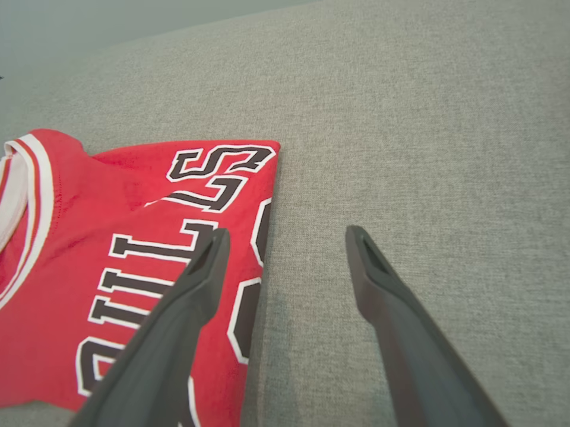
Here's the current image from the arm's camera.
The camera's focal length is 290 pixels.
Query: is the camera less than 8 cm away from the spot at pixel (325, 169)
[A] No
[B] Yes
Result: [A] No
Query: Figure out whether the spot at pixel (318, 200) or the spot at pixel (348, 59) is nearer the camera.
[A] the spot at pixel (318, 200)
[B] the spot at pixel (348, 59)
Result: [A] the spot at pixel (318, 200)
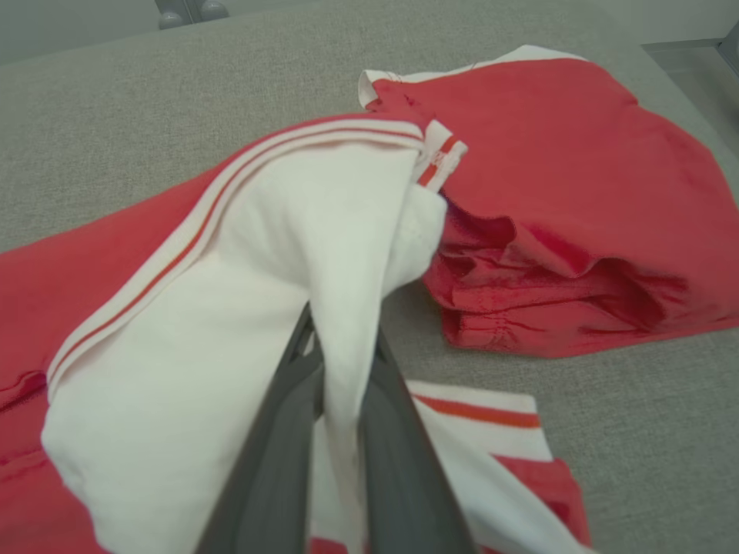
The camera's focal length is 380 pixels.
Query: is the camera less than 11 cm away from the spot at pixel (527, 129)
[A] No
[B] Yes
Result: [A] No
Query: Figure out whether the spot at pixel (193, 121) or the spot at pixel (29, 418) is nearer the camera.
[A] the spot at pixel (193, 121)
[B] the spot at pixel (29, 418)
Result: [B] the spot at pixel (29, 418)
